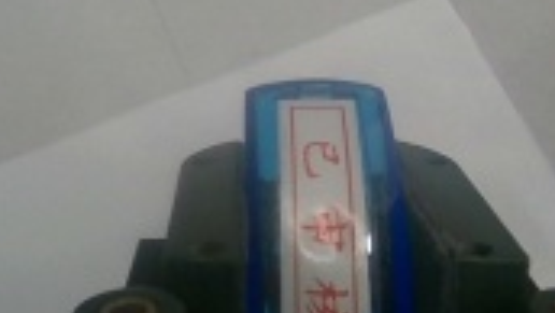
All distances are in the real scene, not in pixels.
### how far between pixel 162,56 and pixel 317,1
1.5 inches

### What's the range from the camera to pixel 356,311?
3.0 inches

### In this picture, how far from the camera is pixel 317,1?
6.3 inches

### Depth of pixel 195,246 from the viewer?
3.0 inches

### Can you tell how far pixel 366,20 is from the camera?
6.2 inches

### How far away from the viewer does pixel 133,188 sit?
5.7 inches

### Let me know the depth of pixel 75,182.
5.8 inches

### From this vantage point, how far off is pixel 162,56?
6.2 inches

